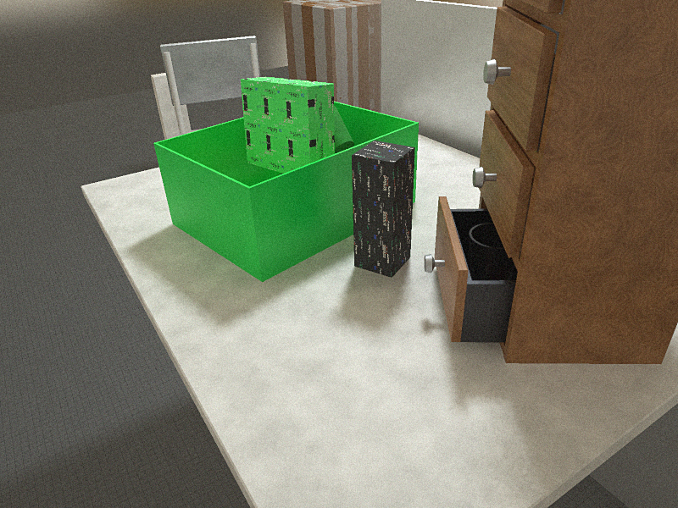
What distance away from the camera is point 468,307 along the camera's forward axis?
26.09 inches

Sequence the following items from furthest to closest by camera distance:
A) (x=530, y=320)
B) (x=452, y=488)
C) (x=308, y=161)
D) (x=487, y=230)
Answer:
(x=308, y=161), (x=487, y=230), (x=530, y=320), (x=452, y=488)

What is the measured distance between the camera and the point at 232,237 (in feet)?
2.86

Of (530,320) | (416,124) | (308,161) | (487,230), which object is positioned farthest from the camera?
(416,124)

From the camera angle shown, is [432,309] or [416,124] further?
[416,124]

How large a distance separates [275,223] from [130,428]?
105.3 cm

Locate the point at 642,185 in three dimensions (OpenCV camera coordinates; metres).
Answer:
(0.316, -0.071, 0.539)

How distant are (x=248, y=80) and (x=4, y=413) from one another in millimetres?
1363

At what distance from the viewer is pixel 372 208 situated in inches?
31.78

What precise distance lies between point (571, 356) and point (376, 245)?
328mm

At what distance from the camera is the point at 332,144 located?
926 mm

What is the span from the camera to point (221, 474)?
1402 millimetres

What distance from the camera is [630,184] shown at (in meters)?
0.54

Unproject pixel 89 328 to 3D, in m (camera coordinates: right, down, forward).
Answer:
(-0.941, 0.283, 1.952)

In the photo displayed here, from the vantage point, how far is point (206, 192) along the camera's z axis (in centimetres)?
87.7

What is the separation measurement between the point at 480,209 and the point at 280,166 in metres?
0.38

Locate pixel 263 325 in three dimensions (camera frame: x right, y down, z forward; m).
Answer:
(-0.110, 0.105, 0.762)

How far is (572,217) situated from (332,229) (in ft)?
1.50

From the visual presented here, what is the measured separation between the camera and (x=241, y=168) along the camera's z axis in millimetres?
1108

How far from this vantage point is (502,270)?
28.98 inches

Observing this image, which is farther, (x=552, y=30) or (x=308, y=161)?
(x=308, y=161)

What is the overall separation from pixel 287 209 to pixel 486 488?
498mm

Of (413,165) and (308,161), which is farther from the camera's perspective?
(308,161)
